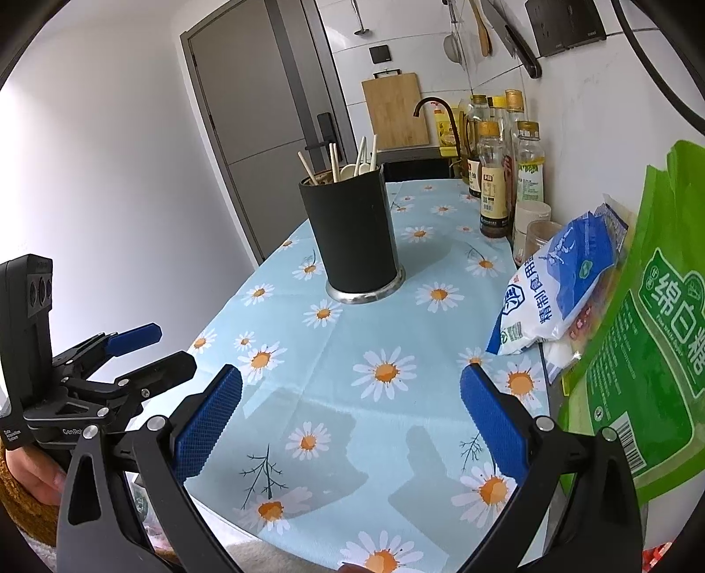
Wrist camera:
> Determine the physical width of the black holder at 348,213. Answer in centimetres. Return JSON.
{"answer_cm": 9.8}
> Given the black holder at 348,213 and the blue daisy-print cloth at 351,452, return the one farther from the camera. Return JSON.
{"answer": "black holder"}
> Find the real distance, not the image one, between the blue daisy-print cloth at 351,452 and the black holder at 348,213. Answer in centimetres. Return JSON.
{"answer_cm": 24.5}
